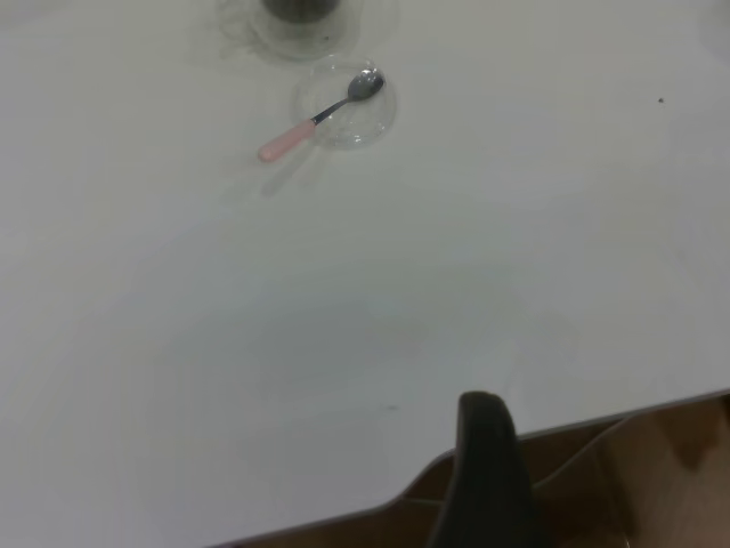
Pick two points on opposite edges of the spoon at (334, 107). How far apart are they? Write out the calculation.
Actual size ≈ 12.9 cm
Endpoints: (263, 162), (380, 74)
Size in pixels = √((380 - 263)² + (162 - 74)²) = 146 px
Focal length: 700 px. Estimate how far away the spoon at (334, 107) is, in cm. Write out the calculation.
Depth = focal length · actual size / size in pixels = 700 · 12.9 / 146 = 61.8 cm
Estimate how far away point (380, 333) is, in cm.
50.4
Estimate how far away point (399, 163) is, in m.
0.566
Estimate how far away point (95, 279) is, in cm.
52.8
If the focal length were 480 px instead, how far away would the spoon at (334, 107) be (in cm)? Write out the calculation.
Depth = focal length · actual size / size in pixels = 480 · 12.9 / 146 = 42.4 cm
